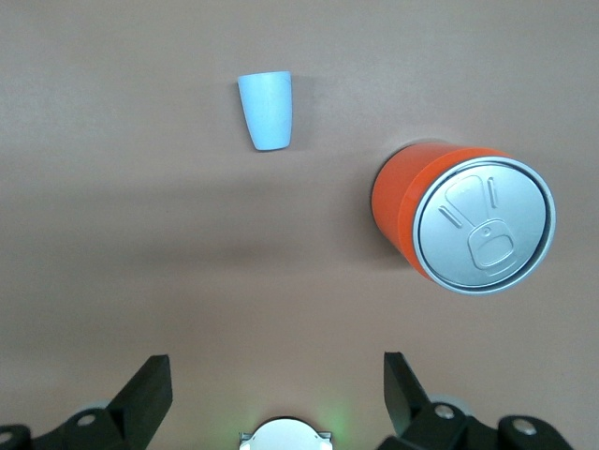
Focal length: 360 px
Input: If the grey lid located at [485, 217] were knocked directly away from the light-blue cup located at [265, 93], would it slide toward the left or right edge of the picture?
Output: right
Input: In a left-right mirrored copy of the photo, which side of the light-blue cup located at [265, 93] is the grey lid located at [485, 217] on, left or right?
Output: left
